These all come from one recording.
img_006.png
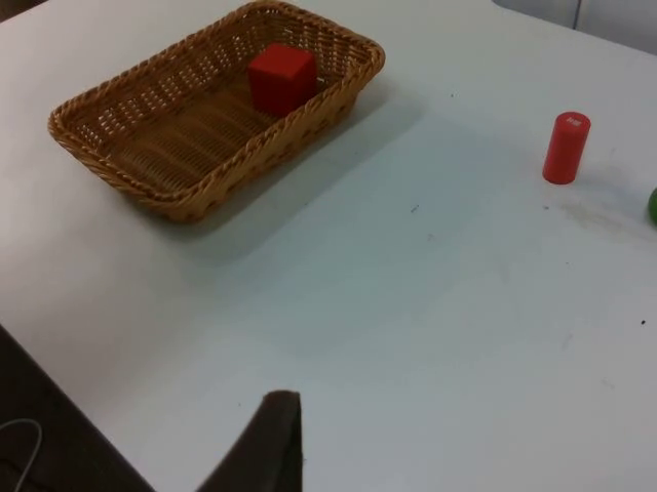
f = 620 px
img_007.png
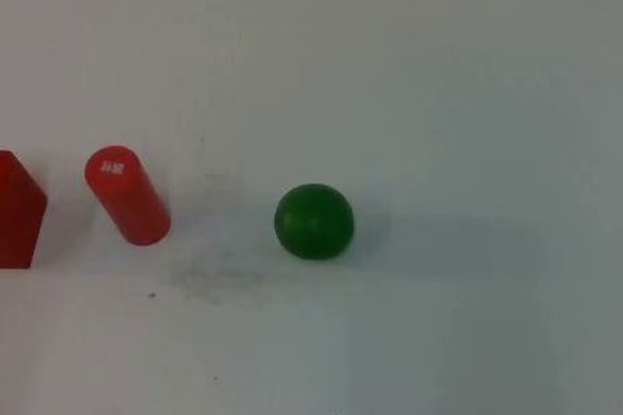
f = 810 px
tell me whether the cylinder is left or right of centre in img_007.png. left
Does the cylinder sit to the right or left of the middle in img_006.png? right
